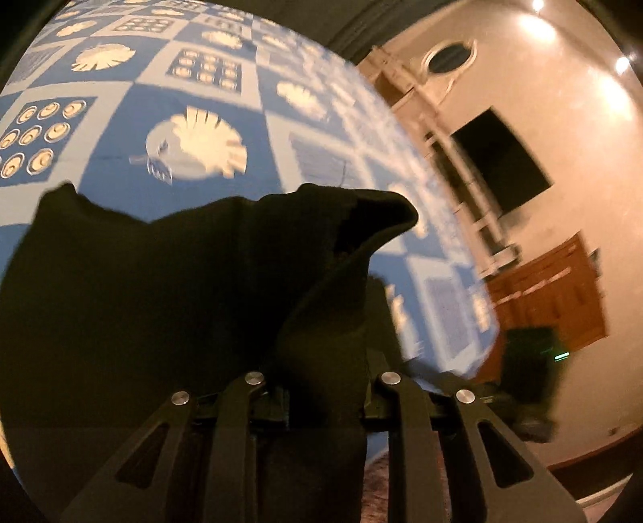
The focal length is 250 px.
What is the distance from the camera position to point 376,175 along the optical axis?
18.92 inches

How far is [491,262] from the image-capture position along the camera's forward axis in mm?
1408

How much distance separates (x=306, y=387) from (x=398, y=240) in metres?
0.38

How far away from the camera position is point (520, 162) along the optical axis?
4.026 feet

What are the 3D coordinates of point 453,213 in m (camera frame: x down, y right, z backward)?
(-0.216, 0.496, -0.821)

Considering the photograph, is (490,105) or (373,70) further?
(373,70)

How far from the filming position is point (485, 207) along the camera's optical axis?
1.40m

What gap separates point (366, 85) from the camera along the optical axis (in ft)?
3.48

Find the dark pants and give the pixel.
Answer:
(201, 290)

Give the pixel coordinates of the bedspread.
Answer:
(132, 113)

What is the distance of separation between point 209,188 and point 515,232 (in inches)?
80.12

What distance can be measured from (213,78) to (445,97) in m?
2.55

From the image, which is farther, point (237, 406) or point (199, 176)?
point (199, 176)

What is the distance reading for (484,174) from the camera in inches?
57.94

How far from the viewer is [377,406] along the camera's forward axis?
0.230ft

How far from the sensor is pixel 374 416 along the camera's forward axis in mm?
66

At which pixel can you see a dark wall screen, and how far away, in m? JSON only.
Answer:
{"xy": [502, 161], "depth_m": 1.344}

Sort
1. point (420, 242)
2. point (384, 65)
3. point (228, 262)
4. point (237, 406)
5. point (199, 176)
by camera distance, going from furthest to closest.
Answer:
point (384, 65) → point (420, 242) → point (199, 176) → point (228, 262) → point (237, 406)

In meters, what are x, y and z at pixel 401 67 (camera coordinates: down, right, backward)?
(-2.288, 0.898, -1.970)

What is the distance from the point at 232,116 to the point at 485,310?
799 millimetres
